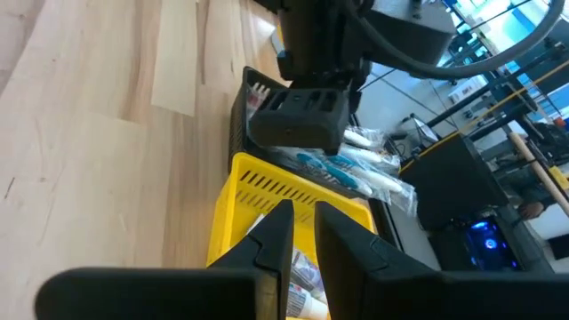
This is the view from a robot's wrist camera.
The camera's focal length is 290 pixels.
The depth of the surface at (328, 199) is 0.27 m.
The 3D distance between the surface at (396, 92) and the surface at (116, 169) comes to 3.84 m.
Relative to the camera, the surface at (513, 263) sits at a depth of 1.86 m.
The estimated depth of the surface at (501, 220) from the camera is 2.01 m.
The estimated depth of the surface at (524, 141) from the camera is 2.23 m.
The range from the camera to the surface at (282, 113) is 0.16 m.
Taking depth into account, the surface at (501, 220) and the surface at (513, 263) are 0.29 m apart.
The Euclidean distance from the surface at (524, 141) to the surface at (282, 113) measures 2.80 m.
